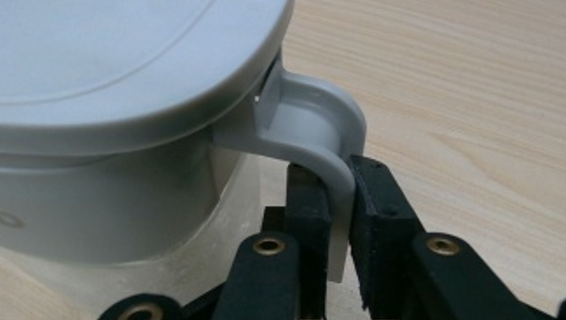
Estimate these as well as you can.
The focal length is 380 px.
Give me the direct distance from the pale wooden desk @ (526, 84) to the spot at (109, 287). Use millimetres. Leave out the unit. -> 256
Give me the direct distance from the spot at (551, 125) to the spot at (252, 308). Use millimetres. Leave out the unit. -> 228
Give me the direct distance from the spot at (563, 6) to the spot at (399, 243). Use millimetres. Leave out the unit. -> 333
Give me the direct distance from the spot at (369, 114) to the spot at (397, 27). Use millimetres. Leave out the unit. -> 95
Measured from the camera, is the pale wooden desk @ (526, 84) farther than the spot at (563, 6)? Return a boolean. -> False
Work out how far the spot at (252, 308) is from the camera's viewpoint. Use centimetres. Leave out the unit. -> 5.6
